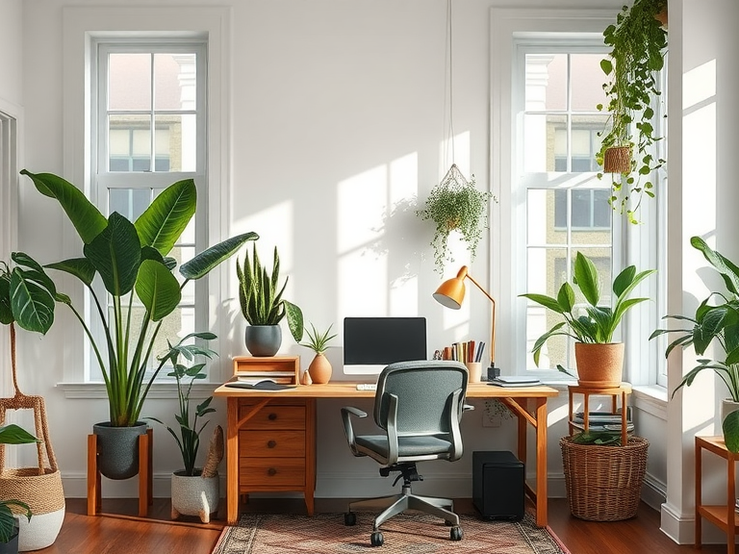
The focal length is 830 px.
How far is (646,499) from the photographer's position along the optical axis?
4696mm

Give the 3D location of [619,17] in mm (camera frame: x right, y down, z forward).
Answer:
(1280, -1330, 4257)

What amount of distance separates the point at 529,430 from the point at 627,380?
2.20ft

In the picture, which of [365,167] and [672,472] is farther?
[365,167]

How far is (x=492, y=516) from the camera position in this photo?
4277 millimetres

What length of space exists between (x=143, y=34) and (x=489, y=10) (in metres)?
2.03

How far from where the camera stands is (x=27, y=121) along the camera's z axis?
4830 millimetres

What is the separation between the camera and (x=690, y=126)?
12.7ft

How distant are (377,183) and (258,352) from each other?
121 centimetres

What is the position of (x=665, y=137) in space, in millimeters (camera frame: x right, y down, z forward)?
(1686, -798, 4731)

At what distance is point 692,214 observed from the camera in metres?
3.87

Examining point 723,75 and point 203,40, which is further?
point 203,40

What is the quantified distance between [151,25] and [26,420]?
2.39m

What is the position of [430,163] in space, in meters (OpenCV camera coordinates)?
(0.36, -0.67, 4.87)

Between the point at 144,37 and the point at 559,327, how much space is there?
2.94 m

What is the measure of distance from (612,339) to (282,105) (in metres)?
2.40

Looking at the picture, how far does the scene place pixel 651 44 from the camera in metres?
4.11

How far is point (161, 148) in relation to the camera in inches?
197

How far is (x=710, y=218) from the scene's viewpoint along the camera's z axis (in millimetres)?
3882

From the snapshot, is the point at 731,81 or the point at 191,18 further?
the point at 191,18

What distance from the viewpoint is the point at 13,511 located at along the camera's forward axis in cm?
369
